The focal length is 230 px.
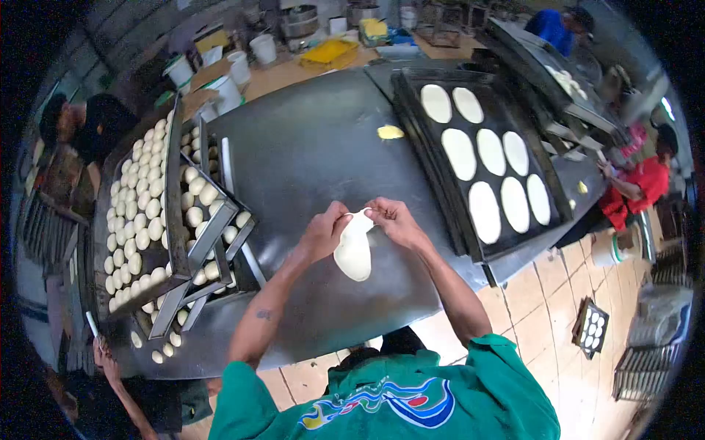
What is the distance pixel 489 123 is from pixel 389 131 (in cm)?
33.8

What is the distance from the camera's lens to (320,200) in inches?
24.89

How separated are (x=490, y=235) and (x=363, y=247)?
331 mm

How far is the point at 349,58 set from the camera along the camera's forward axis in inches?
72.98

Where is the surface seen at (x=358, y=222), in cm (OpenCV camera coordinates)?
(0.4, -1.6, 58.6)

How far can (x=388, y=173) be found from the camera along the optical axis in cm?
64.5

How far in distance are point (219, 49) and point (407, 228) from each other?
110.23 inches

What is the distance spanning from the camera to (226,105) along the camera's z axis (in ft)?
3.83

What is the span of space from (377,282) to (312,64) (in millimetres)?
2282

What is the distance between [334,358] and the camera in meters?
1.22

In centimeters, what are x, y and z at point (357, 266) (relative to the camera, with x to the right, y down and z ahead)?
(0.3, 9.3, 55.4)

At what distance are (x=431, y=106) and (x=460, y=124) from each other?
102 mm

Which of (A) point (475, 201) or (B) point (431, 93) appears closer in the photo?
(A) point (475, 201)

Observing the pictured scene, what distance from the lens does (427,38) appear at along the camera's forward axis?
199.4 cm

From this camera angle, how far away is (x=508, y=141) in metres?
0.57

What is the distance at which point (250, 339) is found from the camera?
33.1 centimetres

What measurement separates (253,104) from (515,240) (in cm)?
112.4

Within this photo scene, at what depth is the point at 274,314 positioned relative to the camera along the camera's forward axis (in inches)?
14.02

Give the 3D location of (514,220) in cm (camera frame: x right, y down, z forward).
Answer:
(43.0, -2.3, 50.6)
